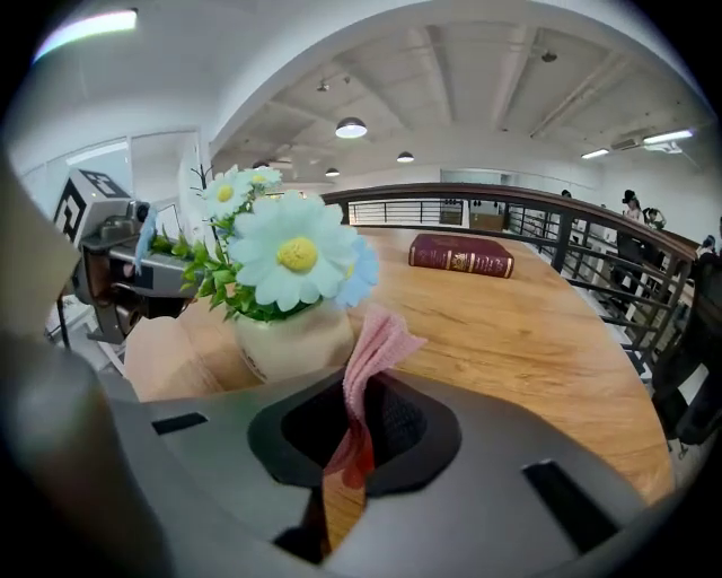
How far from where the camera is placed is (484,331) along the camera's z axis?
17.8 cm

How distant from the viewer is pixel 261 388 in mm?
67

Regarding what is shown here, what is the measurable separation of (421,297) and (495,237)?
65.5 cm

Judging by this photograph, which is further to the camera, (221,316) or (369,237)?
(369,237)

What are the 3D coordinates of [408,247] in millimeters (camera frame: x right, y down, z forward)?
(143, -109, 503)

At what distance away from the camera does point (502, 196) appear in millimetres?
600

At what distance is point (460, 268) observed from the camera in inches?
12.74

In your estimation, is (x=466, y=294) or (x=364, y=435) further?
(x=466, y=294)

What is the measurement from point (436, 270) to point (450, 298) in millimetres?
111

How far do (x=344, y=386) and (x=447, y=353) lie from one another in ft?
0.40

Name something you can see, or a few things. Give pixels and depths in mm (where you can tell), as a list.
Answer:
- cloth (375,346)
- small cream pot (288,346)
- dark railing (564,213)
- dark red book (460,254): 318 mm

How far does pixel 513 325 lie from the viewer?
0.579 ft

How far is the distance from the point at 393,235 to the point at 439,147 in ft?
18.86

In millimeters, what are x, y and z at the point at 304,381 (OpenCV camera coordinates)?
(-31, 51, 81)

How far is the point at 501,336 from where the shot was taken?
0.541 feet

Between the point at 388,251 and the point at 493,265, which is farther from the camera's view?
the point at 388,251

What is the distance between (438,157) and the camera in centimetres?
444.4

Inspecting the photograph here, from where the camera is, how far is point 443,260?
0.33 metres
